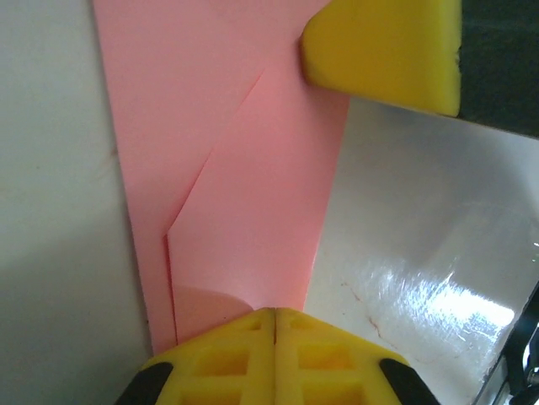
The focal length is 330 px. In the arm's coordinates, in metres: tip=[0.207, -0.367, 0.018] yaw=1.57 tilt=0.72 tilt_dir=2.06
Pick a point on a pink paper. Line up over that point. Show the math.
Pink paper: at (244, 235)
Spot straight below the gripper: (269, 321)
Error right in the image ≈ -0.008 m
Error up in the image ≈ 0.027 m
Image right, in the arm's axes = (cos(yaw), sin(yaw)) = (cos(1.57), sin(1.57)) = (0.001, 1.000)
Image up, in the arm's axes = (-sin(yaw), cos(yaw)) = (-1.000, 0.001)
Move = error right · image right + error up · image up = -0.008 · (0.001, 1.000) + 0.027 · (-1.000, 0.001) = (-0.027, -0.008) m
Goal = tip + move = (0.207, -0.367) + (-0.027, -0.008) = (0.180, -0.375) m
Distance to move = √((-0.027)² + (-0.008)²) = 0.028 m
Lined up before moving (within 0.02 m)? 0.028 ≥ 0.02, so no
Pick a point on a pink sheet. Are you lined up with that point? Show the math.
Pink sheet: at (184, 62)
Spot straight below the gripper: (269, 321)
Error right in the image ≈ -0.024 m
Error up in the image ≈ 0.068 m
Image right, in the arm's axes = (cos(yaw), sin(yaw)) = (cos(1.57), sin(1.57)) = (0.001, 1.000)
Image up, in the arm's axes = (-sin(yaw), cos(yaw)) = (-1.000, 0.001)
Move = error right · image right + error up · image up = -0.024 · (0.001, 1.000) + 0.068 · (-1.000, 0.001) = (-0.068, -0.024) m
Goal = tip + move = (0.207, -0.367) + (-0.068, -0.024) = (0.139, -0.391) m
Distance to move = √((-0.068)² + (-0.024)²) = 0.072 m
Lined up (within 0.02 m)? 0.072 ≥ 0.02, so no
